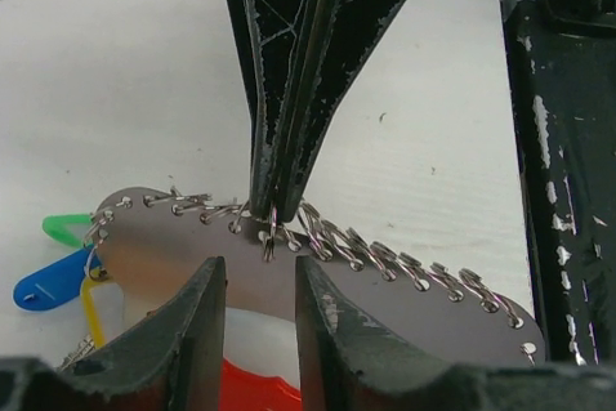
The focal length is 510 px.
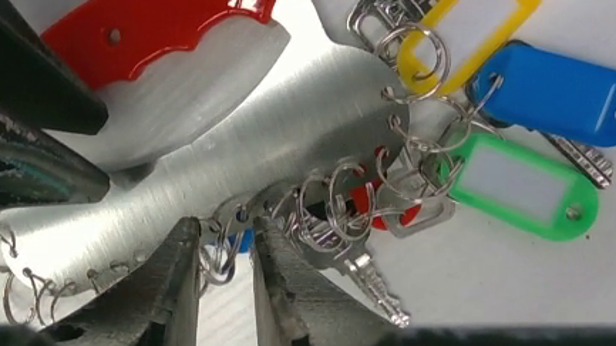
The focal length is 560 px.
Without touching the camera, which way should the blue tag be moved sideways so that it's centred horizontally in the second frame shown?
Left.
